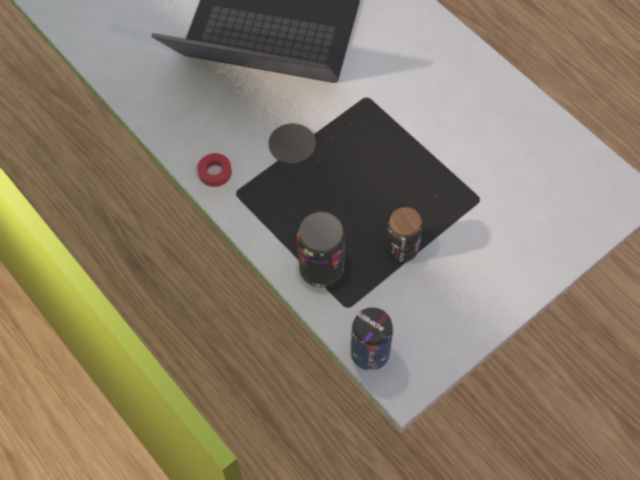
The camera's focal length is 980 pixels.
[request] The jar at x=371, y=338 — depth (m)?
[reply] Its depth is about 1.59m.
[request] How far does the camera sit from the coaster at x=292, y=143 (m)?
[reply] It's about 1.92m away.
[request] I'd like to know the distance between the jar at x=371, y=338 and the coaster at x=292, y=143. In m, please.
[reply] I get 0.50m.
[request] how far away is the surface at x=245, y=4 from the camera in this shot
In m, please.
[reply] About 2.07m from the camera.
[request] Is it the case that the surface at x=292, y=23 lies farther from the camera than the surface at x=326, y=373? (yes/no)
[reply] No
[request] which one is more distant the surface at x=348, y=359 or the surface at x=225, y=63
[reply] That's the surface at x=225, y=63.
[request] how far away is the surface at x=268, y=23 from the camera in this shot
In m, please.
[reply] Maybe 2.05m.
